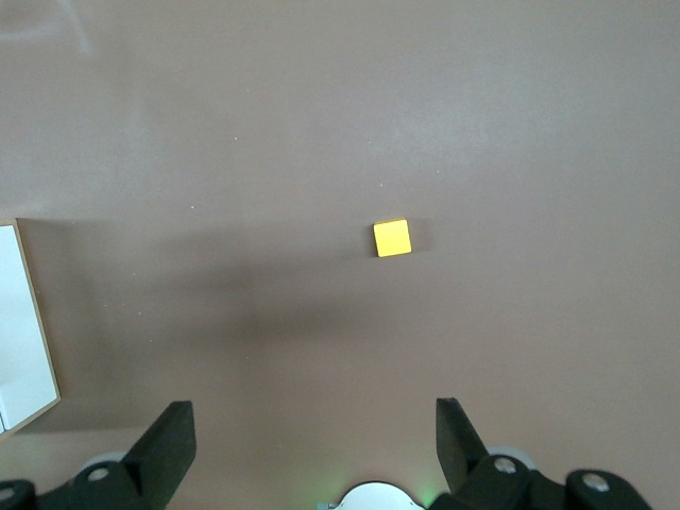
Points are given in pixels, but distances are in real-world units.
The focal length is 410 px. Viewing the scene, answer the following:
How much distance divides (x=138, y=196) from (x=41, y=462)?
1.899ft

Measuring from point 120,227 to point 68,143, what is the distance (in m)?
0.163

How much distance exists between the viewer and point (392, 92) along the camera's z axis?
62.5 cm

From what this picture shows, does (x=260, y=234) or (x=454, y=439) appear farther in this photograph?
(x=260, y=234)

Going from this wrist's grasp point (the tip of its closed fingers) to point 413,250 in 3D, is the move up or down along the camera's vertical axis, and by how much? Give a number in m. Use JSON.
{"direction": "up", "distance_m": 0.070}

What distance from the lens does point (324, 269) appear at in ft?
2.241

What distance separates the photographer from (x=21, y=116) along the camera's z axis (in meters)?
0.689

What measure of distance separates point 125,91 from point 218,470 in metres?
0.690

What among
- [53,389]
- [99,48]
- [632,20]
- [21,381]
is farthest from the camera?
[53,389]

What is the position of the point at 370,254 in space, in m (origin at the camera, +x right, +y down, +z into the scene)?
(0.045, -0.004, 0.671)

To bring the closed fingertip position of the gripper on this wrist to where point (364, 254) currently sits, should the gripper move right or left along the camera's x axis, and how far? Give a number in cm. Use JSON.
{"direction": "right", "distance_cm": 4.7}

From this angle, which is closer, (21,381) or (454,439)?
(454,439)

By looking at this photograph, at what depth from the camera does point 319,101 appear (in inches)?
25.09

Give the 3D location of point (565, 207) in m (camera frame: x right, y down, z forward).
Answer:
(0.343, -0.075, 0.629)

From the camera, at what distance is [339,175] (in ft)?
2.146

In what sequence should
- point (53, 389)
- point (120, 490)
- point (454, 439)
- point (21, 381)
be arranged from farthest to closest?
point (53, 389)
point (21, 381)
point (454, 439)
point (120, 490)

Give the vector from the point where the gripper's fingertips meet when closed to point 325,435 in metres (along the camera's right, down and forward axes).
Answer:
(-0.020, 0.260, 0.571)

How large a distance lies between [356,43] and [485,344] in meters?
0.519

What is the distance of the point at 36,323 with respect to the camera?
73.6 centimetres

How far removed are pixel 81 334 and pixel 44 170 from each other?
29.7cm

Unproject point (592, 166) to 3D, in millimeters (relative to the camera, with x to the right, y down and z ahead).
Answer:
(376, -136, 615)

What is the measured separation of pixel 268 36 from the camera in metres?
0.628

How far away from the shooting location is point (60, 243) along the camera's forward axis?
2.370ft

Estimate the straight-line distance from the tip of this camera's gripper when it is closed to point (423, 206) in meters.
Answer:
0.524

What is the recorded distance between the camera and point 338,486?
0.751 meters

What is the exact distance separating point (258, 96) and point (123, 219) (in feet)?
1.030

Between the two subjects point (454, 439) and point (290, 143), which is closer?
point (454, 439)
